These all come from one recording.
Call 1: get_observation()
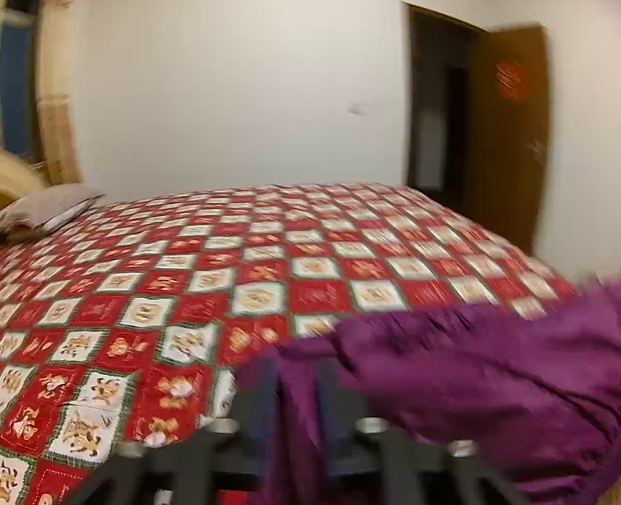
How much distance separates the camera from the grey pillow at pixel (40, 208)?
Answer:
0.841 m
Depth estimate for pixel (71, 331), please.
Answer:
0.361 m
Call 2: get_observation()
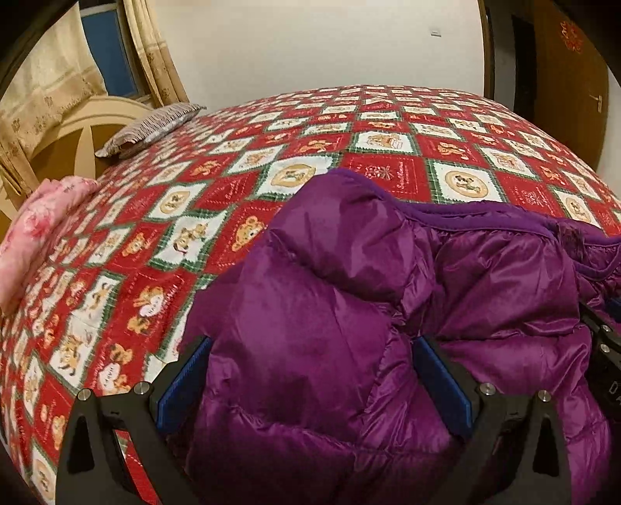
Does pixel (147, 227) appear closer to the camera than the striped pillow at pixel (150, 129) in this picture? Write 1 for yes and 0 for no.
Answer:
1
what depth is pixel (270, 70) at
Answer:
1.381 m
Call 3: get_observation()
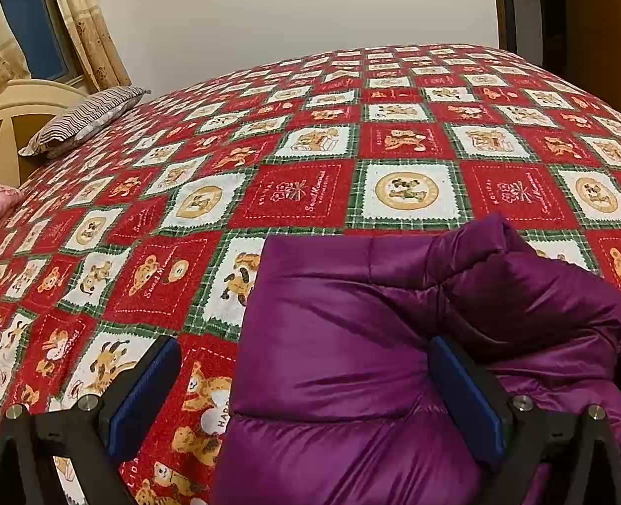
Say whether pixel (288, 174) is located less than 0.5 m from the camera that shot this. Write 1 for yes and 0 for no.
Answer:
1
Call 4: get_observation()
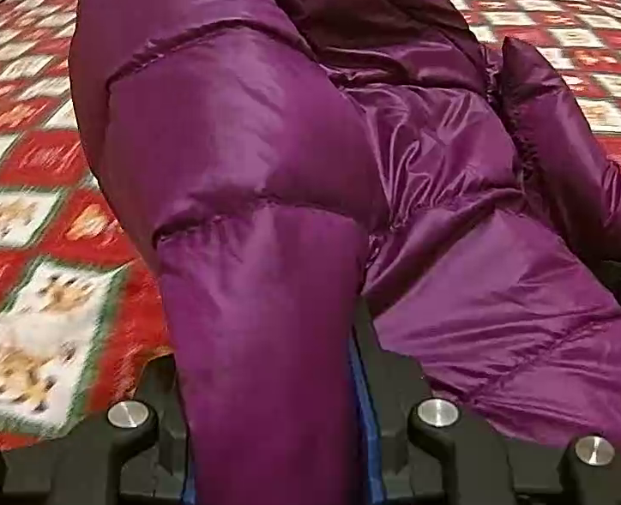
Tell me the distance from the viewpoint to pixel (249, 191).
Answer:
0.100 m
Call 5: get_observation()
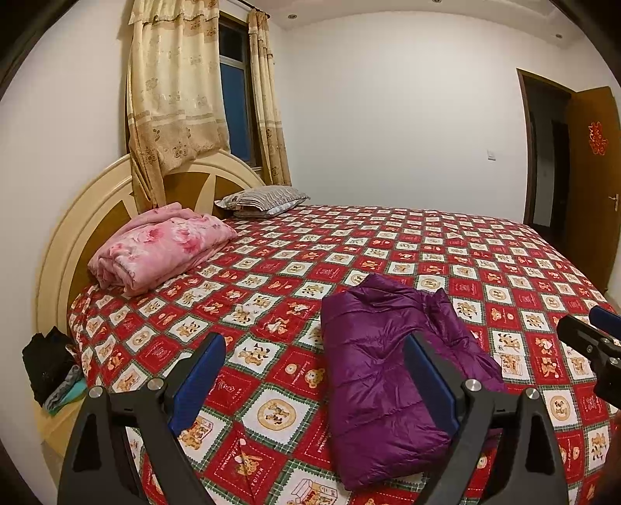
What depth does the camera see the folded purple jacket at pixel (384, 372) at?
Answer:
0.257 m
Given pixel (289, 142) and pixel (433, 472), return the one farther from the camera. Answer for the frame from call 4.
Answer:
pixel (289, 142)
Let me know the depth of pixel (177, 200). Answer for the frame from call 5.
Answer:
1.123 m
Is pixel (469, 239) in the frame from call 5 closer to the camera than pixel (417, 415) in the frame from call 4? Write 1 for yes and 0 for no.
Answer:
0
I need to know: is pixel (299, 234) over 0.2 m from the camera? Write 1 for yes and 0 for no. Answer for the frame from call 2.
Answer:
0
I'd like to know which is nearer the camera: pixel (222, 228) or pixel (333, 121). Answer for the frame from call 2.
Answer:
pixel (222, 228)
